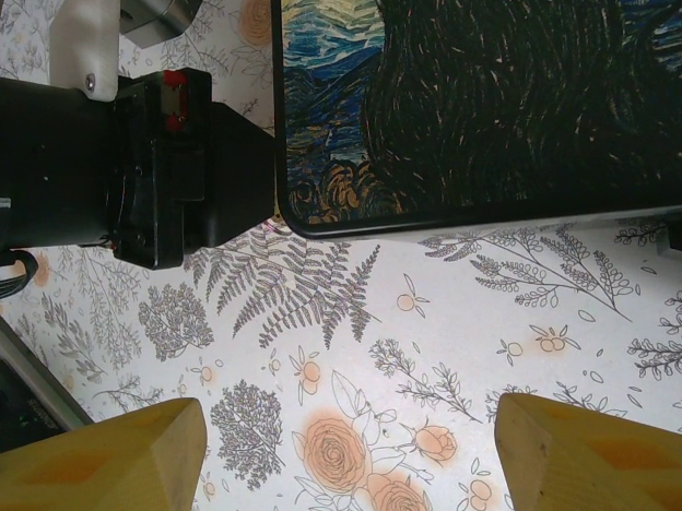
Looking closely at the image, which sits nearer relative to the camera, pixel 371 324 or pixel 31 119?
pixel 31 119

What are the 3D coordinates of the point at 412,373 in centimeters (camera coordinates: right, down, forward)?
(3.4, 5.6, 20.1)

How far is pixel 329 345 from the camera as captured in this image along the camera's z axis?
225 mm

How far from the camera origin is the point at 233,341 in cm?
26.0

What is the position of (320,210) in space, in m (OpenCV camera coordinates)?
(-0.006, -0.013, 0.126)

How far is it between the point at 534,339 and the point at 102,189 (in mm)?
173

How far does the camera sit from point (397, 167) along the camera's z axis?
11.4 cm

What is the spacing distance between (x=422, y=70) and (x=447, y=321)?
0.384 feet

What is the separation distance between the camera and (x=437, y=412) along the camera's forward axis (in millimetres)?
195

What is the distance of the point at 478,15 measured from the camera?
0.338 ft

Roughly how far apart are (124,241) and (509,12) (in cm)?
14.1

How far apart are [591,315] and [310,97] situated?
13.3cm

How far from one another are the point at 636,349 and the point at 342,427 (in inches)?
5.42

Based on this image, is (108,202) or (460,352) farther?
(460,352)

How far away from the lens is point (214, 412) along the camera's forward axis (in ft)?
0.877

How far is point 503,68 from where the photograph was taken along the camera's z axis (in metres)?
0.100

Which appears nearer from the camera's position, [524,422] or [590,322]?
[524,422]

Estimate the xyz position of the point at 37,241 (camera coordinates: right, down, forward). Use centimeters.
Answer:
(-9.9, -0.4, 13.8)

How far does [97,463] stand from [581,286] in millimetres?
167

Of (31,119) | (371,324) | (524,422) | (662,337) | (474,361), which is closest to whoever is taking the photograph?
(524,422)

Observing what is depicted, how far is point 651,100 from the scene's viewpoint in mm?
85

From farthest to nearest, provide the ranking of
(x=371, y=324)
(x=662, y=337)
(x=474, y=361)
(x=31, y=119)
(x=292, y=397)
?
(x=292, y=397)
(x=371, y=324)
(x=474, y=361)
(x=662, y=337)
(x=31, y=119)

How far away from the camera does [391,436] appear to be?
20.6 cm
